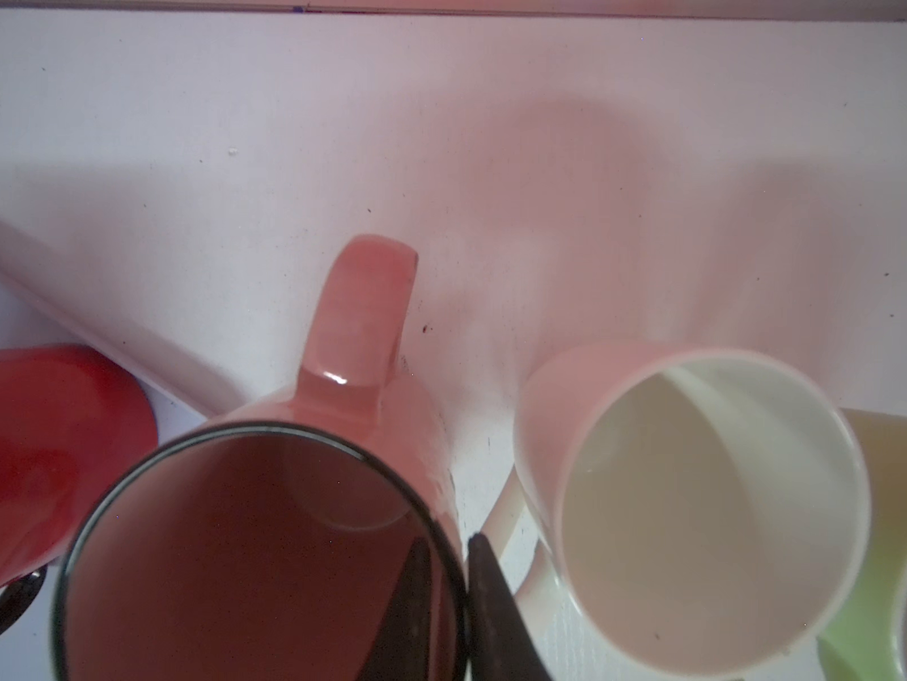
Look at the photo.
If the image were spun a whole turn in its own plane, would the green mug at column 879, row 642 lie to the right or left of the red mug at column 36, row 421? right
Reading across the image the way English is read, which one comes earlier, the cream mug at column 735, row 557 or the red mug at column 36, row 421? the red mug
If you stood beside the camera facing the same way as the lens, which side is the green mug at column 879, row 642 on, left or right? right
